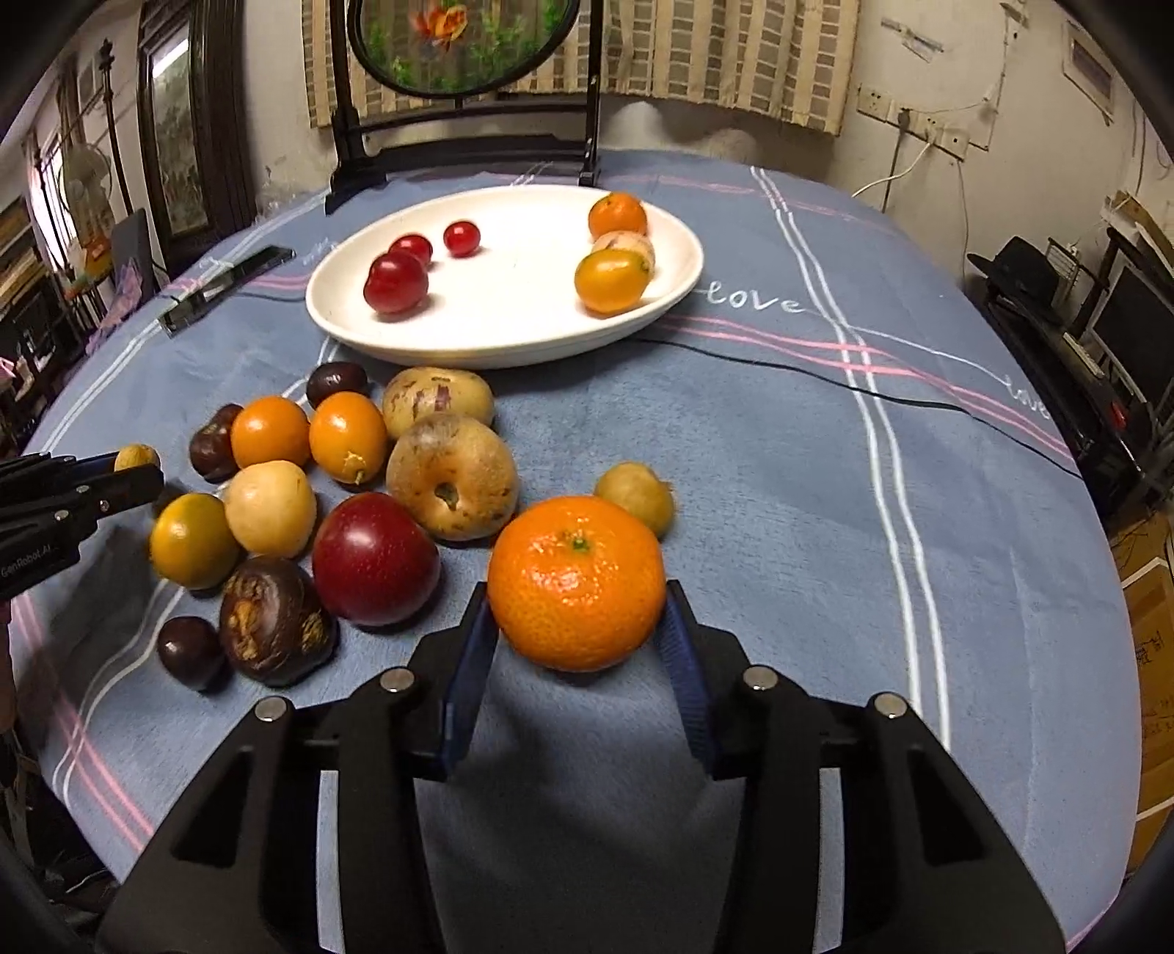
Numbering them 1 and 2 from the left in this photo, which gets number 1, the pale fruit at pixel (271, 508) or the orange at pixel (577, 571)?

The pale fruit.

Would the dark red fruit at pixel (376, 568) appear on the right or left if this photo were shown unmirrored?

Left.

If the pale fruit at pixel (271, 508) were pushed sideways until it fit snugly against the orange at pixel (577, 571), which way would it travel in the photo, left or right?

Right.

